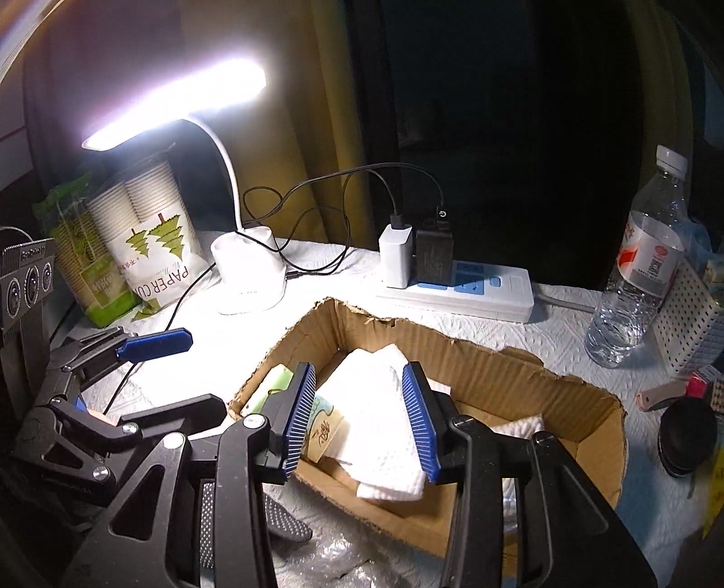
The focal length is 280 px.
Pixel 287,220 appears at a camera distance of 500 mm.
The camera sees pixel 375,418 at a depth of 191 mm.
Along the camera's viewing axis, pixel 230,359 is 285 mm out.
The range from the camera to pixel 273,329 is 316 mm.
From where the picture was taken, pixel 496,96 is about 450 mm away.
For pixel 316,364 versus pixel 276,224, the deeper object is pixel 276,224.
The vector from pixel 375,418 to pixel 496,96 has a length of 667 mm.
